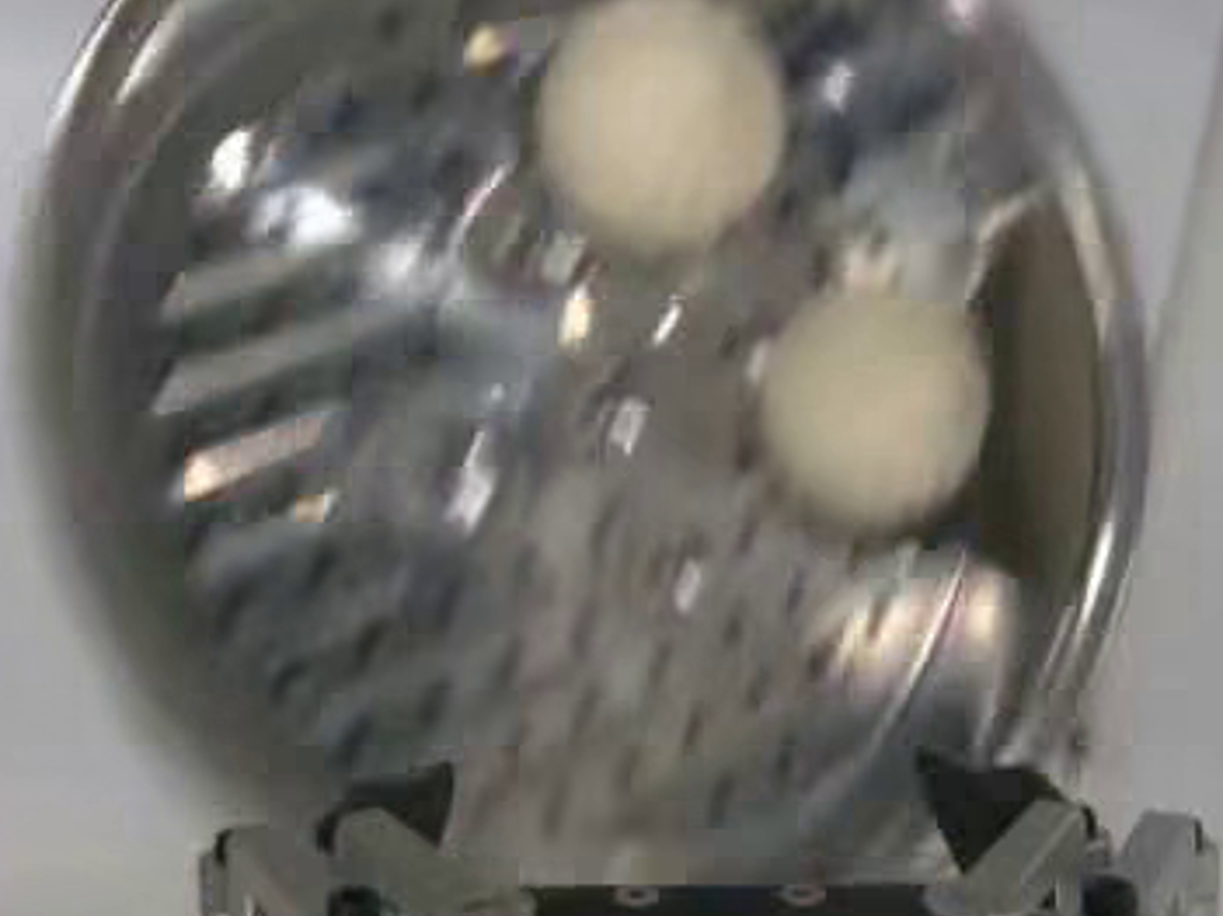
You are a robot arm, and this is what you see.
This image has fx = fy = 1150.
the off-white round bun seen at <656, 92> aperture needed: 7 centimetres
sensor-to-off-white round bun seen at <656, 92> distance: 32 centimetres
